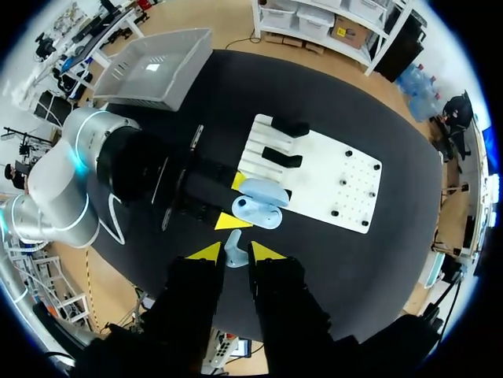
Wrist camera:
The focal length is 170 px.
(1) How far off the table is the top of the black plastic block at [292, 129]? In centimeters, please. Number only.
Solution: 4.4
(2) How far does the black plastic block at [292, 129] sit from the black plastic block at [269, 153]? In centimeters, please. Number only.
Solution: 6.3
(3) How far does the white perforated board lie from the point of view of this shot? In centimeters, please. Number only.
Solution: 27.8
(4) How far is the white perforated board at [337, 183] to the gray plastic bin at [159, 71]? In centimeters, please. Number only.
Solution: 54.8
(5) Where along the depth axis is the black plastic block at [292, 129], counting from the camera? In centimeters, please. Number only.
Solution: 27.2
